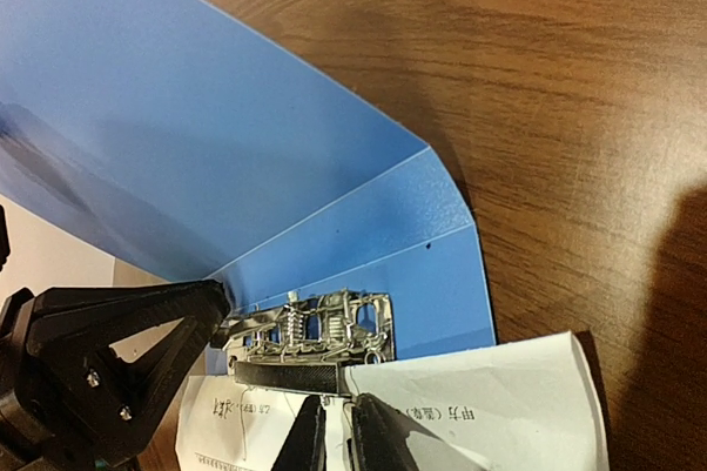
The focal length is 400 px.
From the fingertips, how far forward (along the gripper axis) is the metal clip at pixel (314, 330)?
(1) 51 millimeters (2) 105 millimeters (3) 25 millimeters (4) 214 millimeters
3
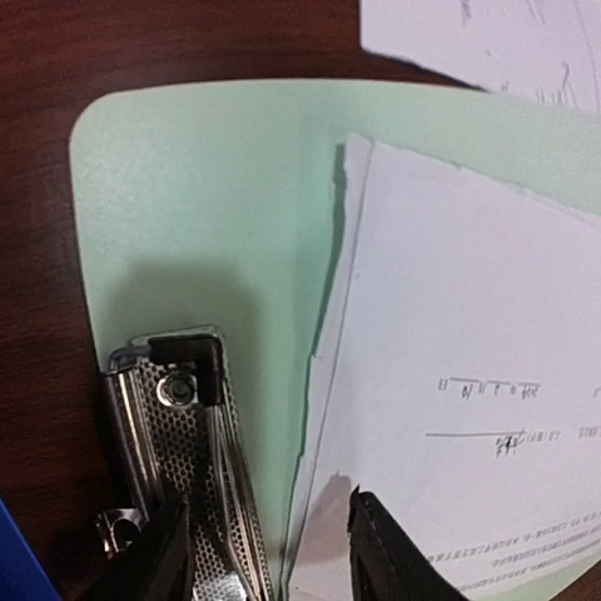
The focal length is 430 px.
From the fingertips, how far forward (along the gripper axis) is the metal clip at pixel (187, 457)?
6 millimeters.
